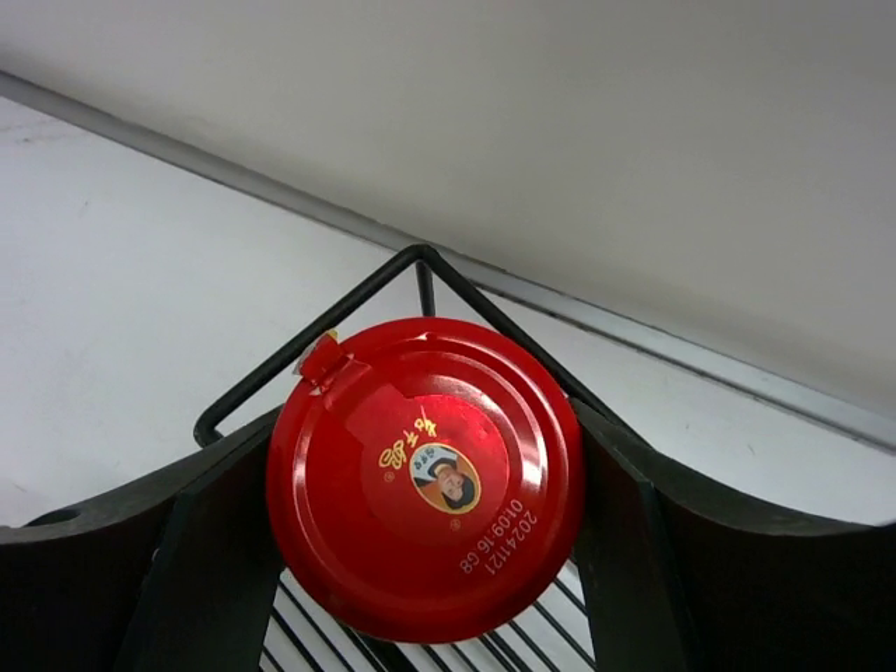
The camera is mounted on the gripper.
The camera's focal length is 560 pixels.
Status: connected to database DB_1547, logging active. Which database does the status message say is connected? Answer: DB_1547
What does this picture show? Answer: A black gripper holds a jar with a shiny red lid above a black wire rack, with a pale wall behind it.
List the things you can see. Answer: Red-lidded jar, black gripper, black wire rack, pale wall
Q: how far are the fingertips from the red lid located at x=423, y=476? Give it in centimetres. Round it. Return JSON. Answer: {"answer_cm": 4}
